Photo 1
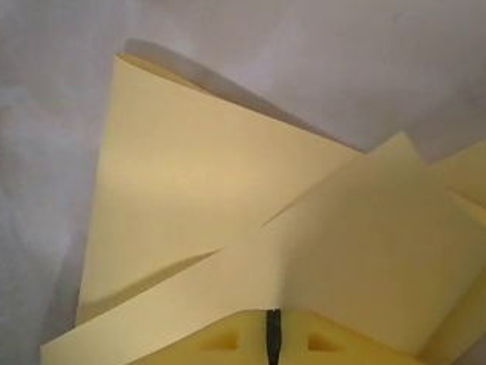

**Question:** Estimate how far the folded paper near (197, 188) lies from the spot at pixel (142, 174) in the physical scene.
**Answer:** about 0.5 in

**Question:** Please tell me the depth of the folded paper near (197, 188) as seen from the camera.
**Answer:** about 4.1 in

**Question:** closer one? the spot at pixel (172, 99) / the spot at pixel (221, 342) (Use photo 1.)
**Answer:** the spot at pixel (221, 342)

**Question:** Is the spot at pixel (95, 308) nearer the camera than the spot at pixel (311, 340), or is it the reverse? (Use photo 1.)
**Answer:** the spot at pixel (311, 340)

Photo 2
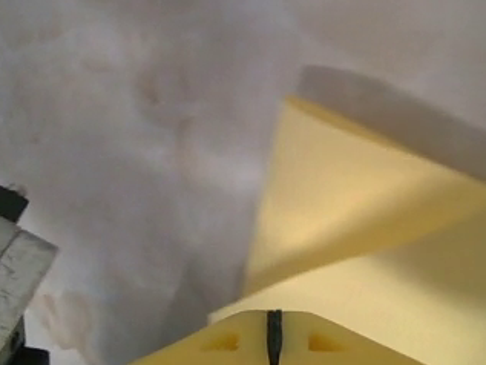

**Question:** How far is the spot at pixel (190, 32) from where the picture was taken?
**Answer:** about 7.1 in

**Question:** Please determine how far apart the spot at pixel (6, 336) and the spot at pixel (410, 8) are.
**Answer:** about 4.0 in

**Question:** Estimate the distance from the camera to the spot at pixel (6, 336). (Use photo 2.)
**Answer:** about 4.5 in

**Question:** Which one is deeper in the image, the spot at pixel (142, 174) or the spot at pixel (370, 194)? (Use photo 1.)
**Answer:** the spot at pixel (142, 174)

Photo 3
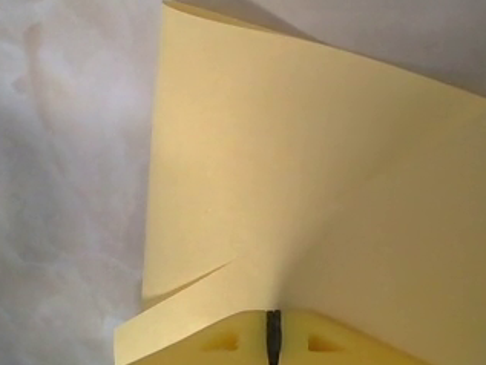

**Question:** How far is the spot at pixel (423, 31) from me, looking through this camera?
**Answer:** about 2.7 in

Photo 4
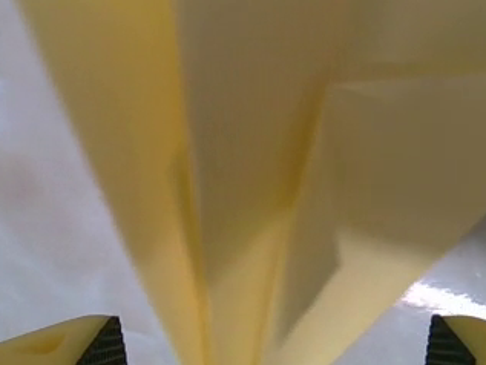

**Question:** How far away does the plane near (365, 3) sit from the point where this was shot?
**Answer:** about 4.6 in

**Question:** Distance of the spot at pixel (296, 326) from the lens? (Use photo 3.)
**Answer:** about 3.4 in

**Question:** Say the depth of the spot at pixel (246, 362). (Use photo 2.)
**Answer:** about 3.0 in

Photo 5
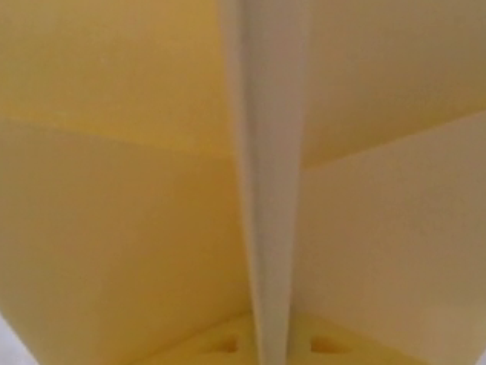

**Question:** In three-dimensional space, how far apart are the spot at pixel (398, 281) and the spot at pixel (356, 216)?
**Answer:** about 0.5 in

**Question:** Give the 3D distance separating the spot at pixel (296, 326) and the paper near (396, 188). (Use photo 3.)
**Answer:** about 1.0 in

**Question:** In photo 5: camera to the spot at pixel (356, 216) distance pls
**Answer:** about 3.3 in

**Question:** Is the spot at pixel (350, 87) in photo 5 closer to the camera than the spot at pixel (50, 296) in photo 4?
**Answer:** yes

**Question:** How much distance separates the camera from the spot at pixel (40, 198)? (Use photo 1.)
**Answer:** about 5.5 in

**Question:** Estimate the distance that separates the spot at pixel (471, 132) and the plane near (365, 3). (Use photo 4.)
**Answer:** about 1.3 in

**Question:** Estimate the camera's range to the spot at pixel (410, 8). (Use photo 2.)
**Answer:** about 5.0 in

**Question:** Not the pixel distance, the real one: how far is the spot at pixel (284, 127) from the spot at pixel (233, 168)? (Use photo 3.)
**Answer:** about 0.5 in

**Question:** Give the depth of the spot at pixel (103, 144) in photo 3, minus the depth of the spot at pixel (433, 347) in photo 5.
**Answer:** 0.9 in

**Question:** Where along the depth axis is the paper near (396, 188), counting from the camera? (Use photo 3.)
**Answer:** about 3.0 in

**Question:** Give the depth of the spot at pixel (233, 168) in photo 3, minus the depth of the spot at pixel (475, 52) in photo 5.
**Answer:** 0.8 in

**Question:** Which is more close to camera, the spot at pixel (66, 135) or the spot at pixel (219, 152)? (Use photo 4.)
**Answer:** the spot at pixel (219, 152)

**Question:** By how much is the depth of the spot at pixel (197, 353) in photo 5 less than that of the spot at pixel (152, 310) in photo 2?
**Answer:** 5.2 in

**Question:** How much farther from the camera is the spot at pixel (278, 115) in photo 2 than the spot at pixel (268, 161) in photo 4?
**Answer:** 1.1 in

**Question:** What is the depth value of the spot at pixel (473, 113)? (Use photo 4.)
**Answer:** about 4.5 in

